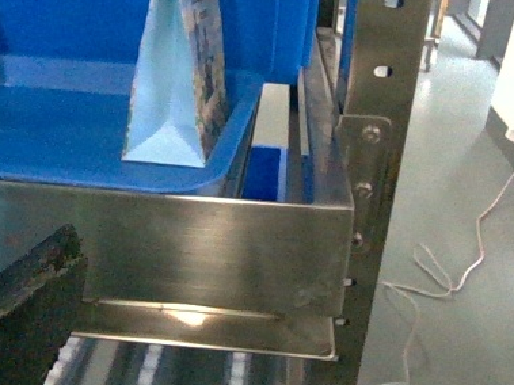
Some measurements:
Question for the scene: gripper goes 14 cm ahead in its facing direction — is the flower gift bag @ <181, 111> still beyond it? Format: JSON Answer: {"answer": true}
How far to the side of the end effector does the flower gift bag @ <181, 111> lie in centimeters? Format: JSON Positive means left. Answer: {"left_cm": 6.4}
